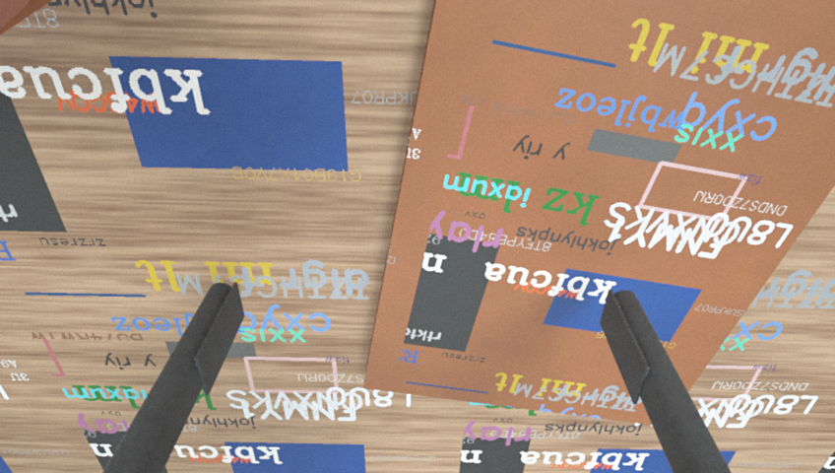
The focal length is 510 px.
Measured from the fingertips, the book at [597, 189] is 6.0 centimetres away.
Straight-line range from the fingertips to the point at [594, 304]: 6.2 centimetres.
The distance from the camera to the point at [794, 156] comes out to 14.1 centimetres.
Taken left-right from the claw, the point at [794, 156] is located 10.2 centimetres right.
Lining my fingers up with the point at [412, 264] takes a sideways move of 0.3 centimetres left.
